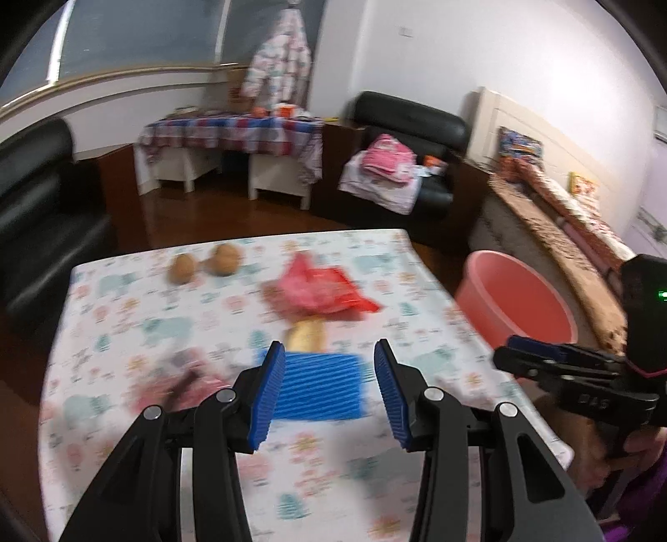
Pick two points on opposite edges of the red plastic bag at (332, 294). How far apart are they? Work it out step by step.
Actual size ≈ 9.7 cm
Opposite edges: (284, 272), (370, 312)
Apparent size = sqrt((370 - 284)^2 + (312 - 272)^2) = 95 px
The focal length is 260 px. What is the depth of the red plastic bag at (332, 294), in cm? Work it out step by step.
Depth = focal length * actual size / apparent size = 260 * 9.7 / 95 = 26.5 cm
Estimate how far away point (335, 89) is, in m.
1.441
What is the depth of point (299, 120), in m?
1.193
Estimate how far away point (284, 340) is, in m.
0.240
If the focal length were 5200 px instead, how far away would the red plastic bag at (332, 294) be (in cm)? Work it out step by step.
Depth = focal length * actual size / apparent size = 5200 * 9.7 / 95 = 530.9 cm
